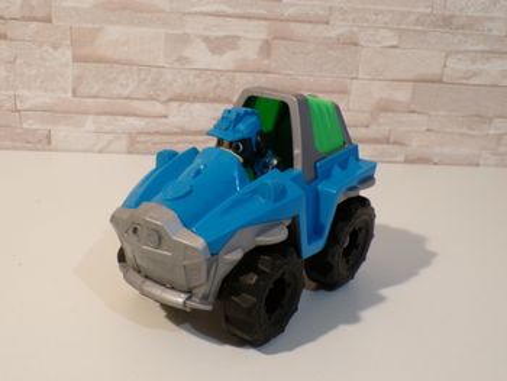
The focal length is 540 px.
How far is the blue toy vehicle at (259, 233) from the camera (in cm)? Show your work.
Opposite edges: (126, 281), (343, 115)
True span ≈ 18.1 cm
Apparent span = sqrt((343 - 126)^2 + (281 - 115)^2) = 273 px
Distance from the camera = focal length * true span / apparent span = 540 * 18.1 / 273 = 35.8 cm
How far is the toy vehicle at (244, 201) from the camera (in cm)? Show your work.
Opposite edges: (123, 277), (342, 112)
True span ≈ 18.2 cm
Apparent span = sqrt((342 - 123)^2 + (277 - 112)^2) = 274 px
Distance from the camera = focal length * true span / apparent span = 540 * 18.2 / 274 = 35.9 cm
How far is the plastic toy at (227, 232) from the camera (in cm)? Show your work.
Opposite edges: (126, 282), (346, 123)
True span ≈ 18.0 cm
Apparent span = sqrt((346 - 126)^2 + (282 - 123)^2) = 271 px
Distance from the camera = focal length * true span / apparent span = 540 * 18.0 / 271 = 35.9 cm
